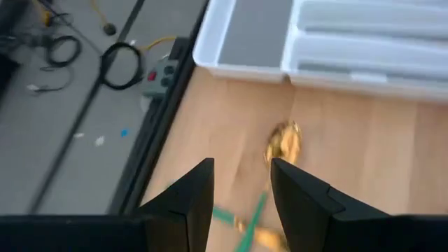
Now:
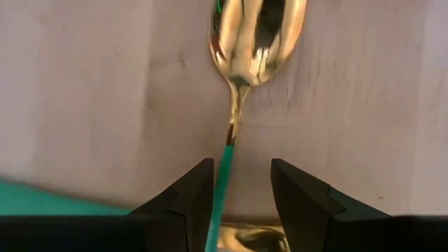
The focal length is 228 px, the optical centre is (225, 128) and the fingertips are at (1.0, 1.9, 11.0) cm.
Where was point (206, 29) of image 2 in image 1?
[263, 148]
